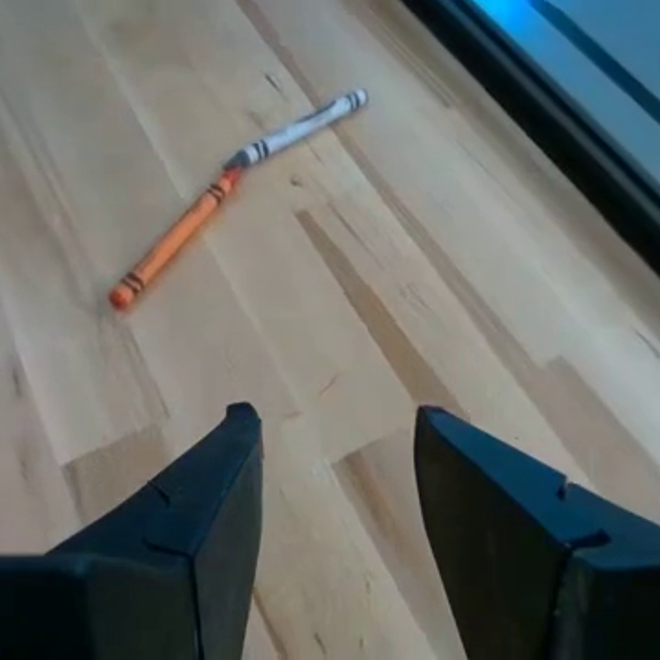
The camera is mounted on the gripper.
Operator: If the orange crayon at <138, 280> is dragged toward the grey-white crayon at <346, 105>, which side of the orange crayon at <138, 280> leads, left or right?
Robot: right
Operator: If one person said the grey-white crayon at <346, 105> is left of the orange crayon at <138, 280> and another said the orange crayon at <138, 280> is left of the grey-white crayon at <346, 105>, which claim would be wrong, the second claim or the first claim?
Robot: the first claim
